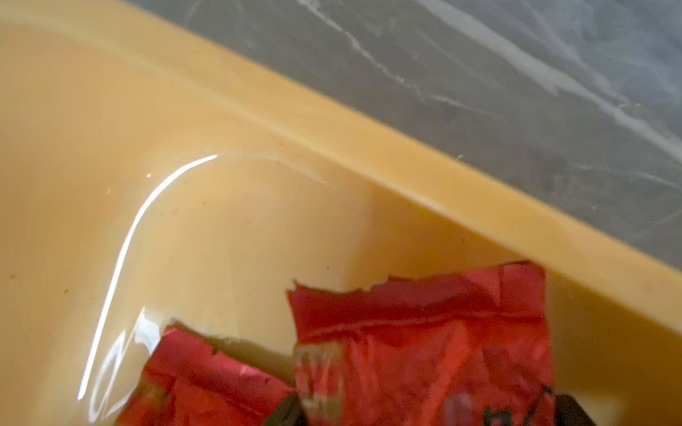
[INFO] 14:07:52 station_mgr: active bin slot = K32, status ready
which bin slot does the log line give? K32
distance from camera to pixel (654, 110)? 8.8cm
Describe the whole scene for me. Two shiny red packets, both cut off by the bottom of the frame, are in a glossy yellow-orange container. Dark gripper tips show at the bottom edge around the packet on the right. Outside the container is a grey surface with white marble-like veins.
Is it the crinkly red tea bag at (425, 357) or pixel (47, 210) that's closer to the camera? the crinkly red tea bag at (425, 357)
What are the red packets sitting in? A yellow-orange tray or bin
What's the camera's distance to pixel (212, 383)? 11.7cm
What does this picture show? A close-up of two red foil-like packets in a yellow-orange container on a grey veined surface, with dark gripper tips at the bottom edge.
